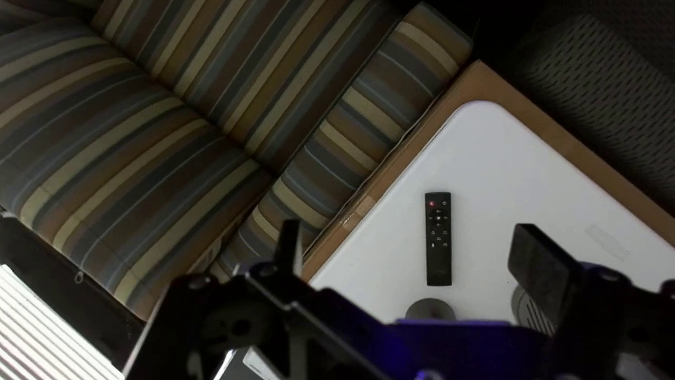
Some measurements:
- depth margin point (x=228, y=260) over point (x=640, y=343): 63 cm
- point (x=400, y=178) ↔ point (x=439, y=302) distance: 21 cm
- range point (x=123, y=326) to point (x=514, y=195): 97 cm
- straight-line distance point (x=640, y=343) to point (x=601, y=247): 58 cm
